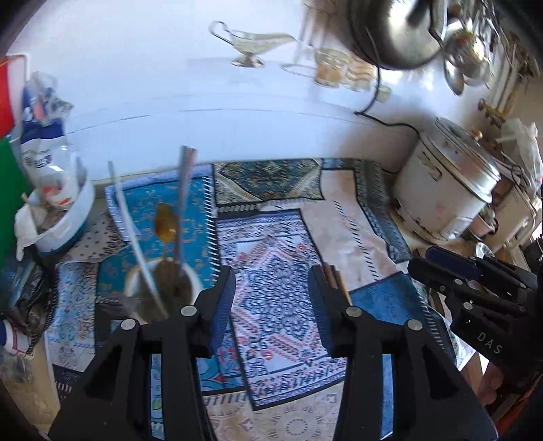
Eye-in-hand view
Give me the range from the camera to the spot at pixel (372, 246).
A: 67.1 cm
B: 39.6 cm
B
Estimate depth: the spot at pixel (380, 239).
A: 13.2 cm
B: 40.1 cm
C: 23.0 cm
B
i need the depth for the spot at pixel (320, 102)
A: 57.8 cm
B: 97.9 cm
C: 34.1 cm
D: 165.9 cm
C
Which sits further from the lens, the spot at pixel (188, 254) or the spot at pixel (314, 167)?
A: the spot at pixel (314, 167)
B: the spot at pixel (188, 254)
A
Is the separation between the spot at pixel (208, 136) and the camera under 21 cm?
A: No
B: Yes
A
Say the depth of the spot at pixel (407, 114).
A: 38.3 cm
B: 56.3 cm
A
